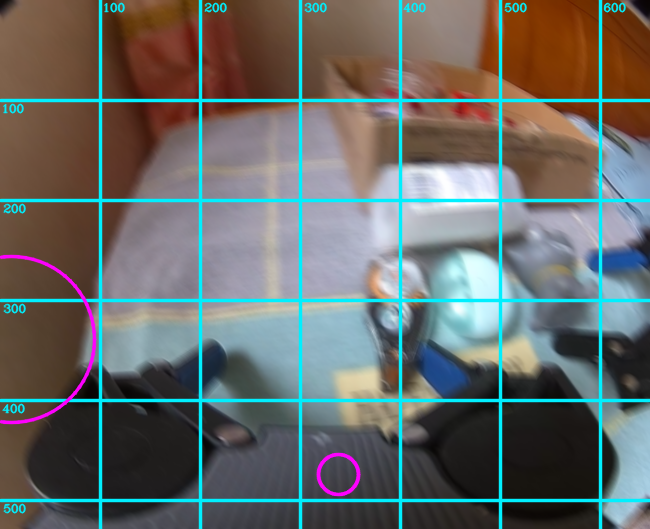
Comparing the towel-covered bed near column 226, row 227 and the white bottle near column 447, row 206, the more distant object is the towel-covered bed.
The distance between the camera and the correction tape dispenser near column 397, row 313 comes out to 146 millimeters.
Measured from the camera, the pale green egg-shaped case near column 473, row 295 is 143 millimeters away.
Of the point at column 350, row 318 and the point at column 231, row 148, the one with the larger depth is the point at column 231, row 148.
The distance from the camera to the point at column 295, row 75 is 768 millimeters.
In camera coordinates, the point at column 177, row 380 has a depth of 95 millimeters.
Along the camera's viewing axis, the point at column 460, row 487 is 40 millimeters out.
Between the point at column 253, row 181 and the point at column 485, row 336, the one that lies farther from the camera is the point at column 253, row 181.
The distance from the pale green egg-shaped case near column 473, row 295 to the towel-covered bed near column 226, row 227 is 168 millimeters.
